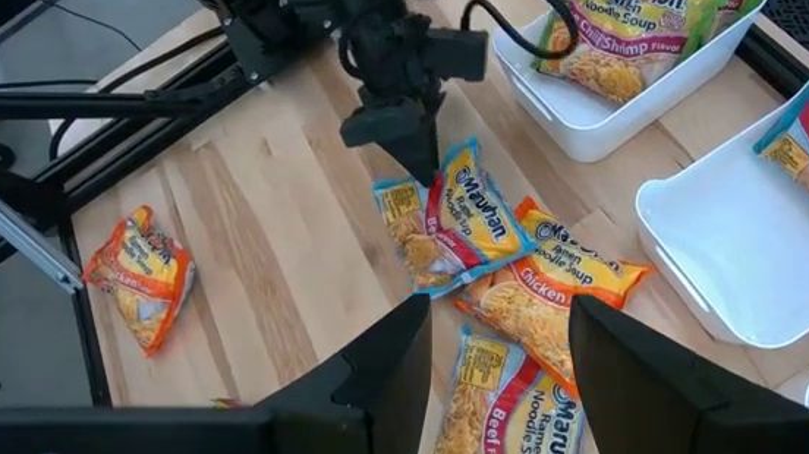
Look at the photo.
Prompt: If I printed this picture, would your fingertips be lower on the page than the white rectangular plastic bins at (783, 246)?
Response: Yes.

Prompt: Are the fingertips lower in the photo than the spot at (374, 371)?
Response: No.

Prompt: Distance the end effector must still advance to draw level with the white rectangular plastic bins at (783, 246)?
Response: 25.7 centimetres.

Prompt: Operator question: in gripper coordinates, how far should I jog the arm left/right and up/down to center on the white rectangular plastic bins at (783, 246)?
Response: 25.1 centimetres right / 8.6 centimetres down.

